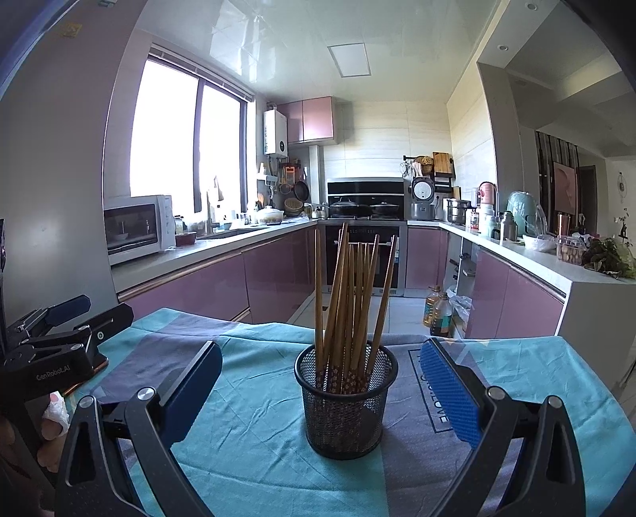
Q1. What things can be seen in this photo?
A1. Gripper jaws, chopsticks, mesh holder, tablecloth, microwave, window, cabinets, stove, pans, bottles, kettle

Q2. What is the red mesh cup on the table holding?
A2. The mesh cup is black, not red, and it holds a bunch of wooden chopsticks.

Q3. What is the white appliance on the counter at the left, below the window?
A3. It is a microwave.

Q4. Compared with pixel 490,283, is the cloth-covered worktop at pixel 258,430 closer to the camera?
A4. Yep

